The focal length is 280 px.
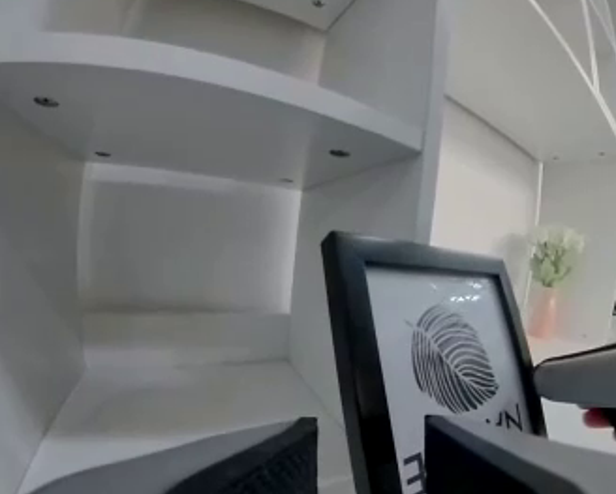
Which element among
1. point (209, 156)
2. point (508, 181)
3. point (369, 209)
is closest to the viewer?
point (369, 209)

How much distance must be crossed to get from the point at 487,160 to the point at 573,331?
50.0 centimetres

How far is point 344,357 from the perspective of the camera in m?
0.119

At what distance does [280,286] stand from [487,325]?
0.289 m

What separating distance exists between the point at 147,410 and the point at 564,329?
0.866m

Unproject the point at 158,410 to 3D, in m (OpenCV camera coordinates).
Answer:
(-0.146, 0.146, 0.236)

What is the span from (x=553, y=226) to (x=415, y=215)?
23.00 inches

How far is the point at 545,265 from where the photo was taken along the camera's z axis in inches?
20.08

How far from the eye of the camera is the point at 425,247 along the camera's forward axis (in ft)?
0.482

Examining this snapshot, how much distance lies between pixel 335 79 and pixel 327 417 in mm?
366

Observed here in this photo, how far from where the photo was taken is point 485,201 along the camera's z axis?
0.554 metres

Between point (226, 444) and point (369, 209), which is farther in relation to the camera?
point (369, 209)

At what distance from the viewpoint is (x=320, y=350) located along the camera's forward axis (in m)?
0.278

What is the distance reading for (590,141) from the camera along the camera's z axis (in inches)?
17.04

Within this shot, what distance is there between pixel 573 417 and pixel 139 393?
1.648ft

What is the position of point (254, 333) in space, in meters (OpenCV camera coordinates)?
(-0.072, 0.111, 0.366)

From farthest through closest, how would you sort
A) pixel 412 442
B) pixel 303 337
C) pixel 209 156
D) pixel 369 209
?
1. pixel 303 337
2. pixel 209 156
3. pixel 369 209
4. pixel 412 442

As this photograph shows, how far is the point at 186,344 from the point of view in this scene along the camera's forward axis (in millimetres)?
337

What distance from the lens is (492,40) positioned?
30.6cm

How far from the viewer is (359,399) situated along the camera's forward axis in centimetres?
10.9

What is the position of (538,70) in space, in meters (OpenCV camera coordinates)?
(0.340, -0.297, 0.322)

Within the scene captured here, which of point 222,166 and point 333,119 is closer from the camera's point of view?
point 333,119

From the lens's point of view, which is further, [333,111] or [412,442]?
[333,111]
